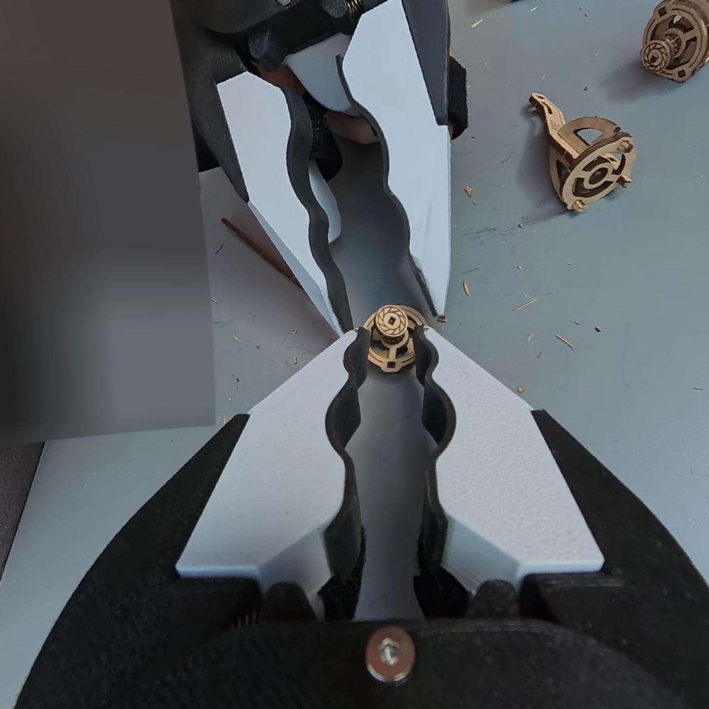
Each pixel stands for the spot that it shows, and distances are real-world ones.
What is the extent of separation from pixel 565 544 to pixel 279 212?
142 mm

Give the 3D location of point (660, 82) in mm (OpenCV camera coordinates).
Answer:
(142, -126, 180)

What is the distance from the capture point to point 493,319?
16.3 centimetres

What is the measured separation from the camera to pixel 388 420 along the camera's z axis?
16.3cm

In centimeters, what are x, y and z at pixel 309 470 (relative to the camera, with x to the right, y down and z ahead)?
(-0.8, 2.3, 8.1)

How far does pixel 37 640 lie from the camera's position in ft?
0.61

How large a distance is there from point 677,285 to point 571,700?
0.490 feet

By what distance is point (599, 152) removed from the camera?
5.71 inches

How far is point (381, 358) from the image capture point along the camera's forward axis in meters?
0.17

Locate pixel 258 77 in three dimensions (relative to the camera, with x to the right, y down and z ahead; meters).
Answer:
(-0.032, -0.097, 0.153)

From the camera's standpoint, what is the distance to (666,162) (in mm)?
162

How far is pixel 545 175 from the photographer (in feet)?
0.60

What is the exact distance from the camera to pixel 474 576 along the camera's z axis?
0.07 m

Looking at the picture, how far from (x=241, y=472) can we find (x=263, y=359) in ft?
0.41

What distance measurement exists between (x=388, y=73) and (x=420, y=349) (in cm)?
9.2

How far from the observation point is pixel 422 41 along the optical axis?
0.437 feet
